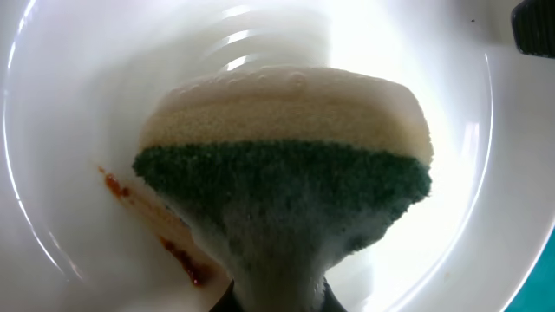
Give me the range from the camera to the white plate seen at 78,103. Reply in plain English.

The estimated depth of the white plate seen at 78,103 from the camera is 78 millimeters.

Which is further off, the surface at 242,102 or the surface at 228,61? Reply in plain English.

Ranking the surface at 242,102 and the surface at 228,61 by depth, the farther comes out as the surface at 228,61.

What's the camera depth reading for the sponge seen at 286,173? Reply in plain English.

The distance between the lens and the sponge seen at 286,173 is 62 millimeters.

